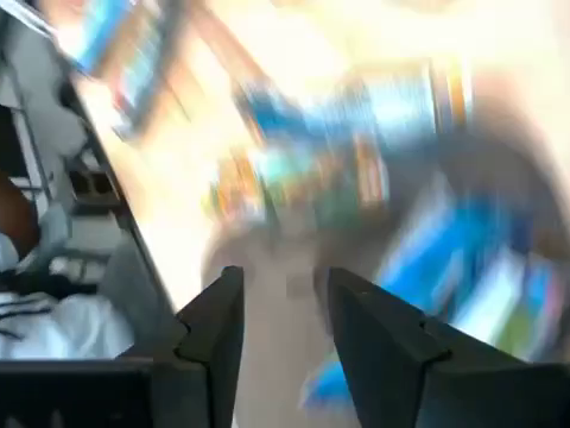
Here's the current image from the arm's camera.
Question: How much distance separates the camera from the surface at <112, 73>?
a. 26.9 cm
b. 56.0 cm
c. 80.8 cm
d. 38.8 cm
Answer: d

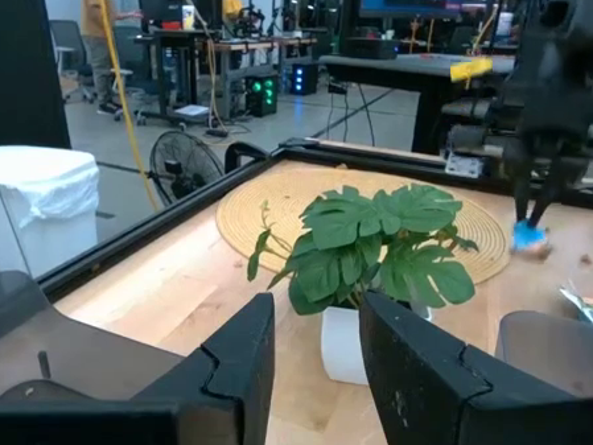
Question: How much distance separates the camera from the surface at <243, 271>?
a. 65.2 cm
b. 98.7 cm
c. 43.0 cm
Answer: c

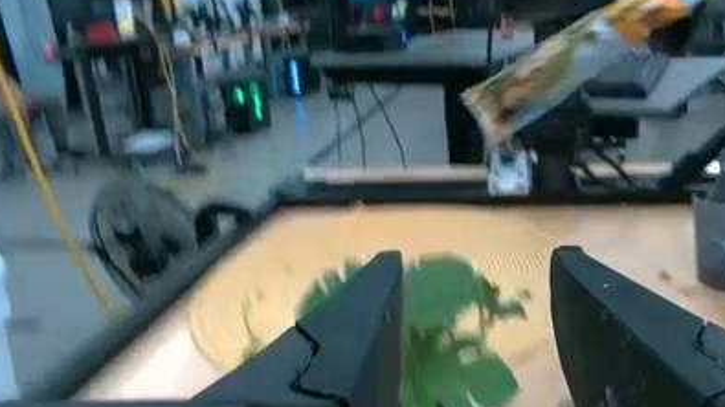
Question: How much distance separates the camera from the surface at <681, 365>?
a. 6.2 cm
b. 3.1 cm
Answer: a

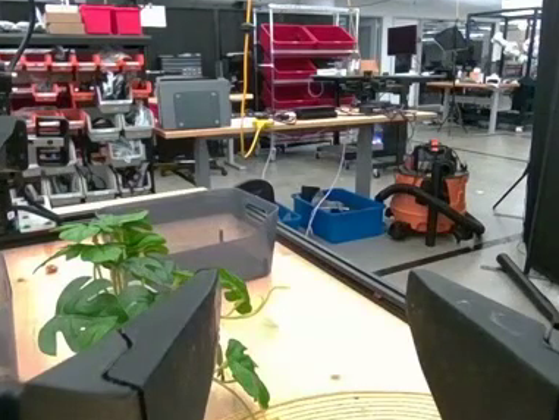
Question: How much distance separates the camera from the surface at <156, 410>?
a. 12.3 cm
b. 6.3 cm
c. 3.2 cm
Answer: b

